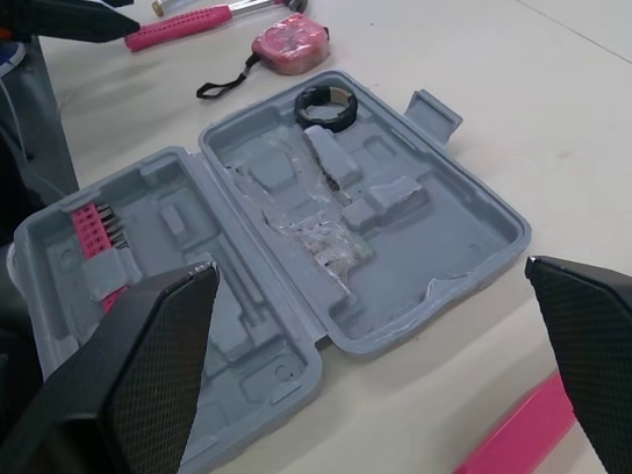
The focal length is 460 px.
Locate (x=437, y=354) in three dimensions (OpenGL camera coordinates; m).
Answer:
(0.059, -0.057, -0.219)

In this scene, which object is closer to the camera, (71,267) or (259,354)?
(259,354)

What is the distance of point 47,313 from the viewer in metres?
0.251

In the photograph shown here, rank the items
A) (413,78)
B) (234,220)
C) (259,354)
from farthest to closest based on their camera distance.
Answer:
(413,78)
(234,220)
(259,354)

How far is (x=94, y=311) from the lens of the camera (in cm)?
25.5

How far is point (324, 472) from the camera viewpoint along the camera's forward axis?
0.644ft

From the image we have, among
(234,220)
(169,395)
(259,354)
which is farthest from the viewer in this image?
(234,220)

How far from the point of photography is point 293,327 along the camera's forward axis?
0.724 ft

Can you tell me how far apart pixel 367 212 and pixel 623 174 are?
157 millimetres

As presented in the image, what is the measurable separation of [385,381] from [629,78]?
11.15 inches

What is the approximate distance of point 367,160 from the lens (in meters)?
0.291

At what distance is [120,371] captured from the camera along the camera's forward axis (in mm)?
61

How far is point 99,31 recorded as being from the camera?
334mm

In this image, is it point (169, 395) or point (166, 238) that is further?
point (166, 238)

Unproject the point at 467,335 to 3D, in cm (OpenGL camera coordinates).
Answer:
(7.5, -4.8, -22.2)

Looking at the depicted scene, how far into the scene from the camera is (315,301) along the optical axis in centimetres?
22.9

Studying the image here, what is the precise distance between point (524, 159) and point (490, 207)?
0.063m

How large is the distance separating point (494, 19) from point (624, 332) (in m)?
0.390

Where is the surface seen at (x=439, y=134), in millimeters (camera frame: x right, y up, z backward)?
(75, 62, -273)

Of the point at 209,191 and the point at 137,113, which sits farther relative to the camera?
the point at 137,113

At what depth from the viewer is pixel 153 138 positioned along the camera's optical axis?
354 mm

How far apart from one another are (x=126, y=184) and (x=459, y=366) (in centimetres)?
23.5

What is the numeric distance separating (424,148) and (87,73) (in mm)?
329
